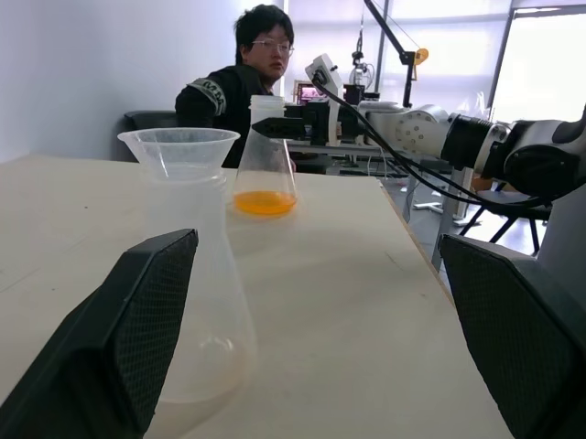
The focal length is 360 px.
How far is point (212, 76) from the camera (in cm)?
93.4
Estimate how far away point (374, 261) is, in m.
0.372
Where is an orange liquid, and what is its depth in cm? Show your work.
Position in the image: (259, 201)
Opposite edges: (234, 203), (295, 203)
Apparent size = 295 - 234 = 61 px
Real size ≈ 7.8 cm
Depth = focal length * real size / apparent size = 360 * 7.8 / 61 = 46.0 cm
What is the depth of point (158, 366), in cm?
7.2
